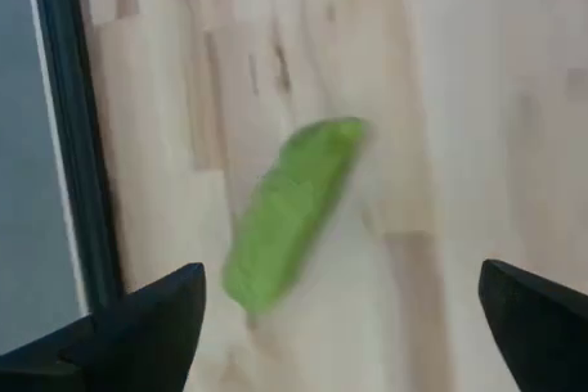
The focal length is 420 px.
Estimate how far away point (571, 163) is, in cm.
22.4
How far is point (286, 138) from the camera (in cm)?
26.7
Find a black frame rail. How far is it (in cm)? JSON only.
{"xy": [68, 166], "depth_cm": 29.9}
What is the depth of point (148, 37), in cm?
28.9
